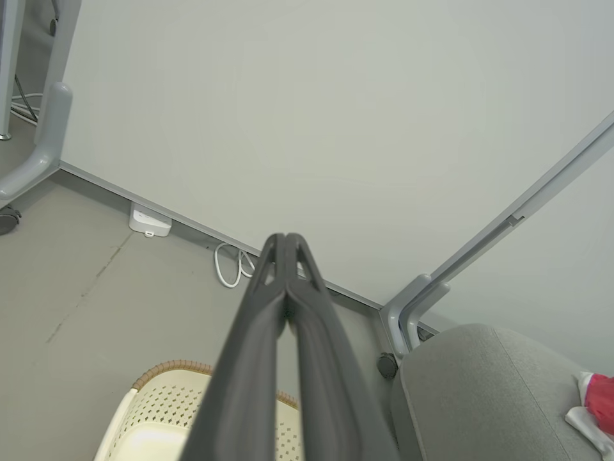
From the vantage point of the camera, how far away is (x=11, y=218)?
0.529m

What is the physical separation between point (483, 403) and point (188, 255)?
66.9 centimetres

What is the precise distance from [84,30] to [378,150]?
1.925 ft

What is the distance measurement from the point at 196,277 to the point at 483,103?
714 mm

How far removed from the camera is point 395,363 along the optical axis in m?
0.841

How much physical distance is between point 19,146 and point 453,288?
1.200 m

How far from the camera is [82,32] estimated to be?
1.653 ft

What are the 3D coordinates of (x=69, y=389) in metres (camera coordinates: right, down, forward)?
(-0.348, 0.234, 0.440)

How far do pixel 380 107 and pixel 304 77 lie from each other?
15.8 cm

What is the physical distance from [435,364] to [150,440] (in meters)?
0.527

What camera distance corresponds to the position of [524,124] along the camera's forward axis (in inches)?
25.41

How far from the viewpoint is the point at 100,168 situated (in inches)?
25.68

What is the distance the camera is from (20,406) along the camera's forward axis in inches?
15.53

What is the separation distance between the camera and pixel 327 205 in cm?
73.4

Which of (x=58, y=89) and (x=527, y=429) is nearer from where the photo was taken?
(x=527, y=429)

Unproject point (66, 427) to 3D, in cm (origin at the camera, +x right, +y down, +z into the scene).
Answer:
(-32.9, 27.1, 40.9)

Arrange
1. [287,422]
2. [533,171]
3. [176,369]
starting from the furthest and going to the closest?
1. [533,171]
2. [287,422]
3. [176,369]

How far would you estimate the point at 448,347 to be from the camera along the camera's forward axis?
0.652 meters

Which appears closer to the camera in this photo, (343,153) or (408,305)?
(343,153)

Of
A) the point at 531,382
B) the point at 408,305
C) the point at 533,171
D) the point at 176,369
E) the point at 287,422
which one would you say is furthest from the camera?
the point at 408,305

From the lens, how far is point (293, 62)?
55.4 centimetres

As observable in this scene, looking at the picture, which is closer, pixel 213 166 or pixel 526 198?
pixel 213 166

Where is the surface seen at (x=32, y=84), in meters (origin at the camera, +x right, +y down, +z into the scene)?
(-0.833, -0.445, 0.875)
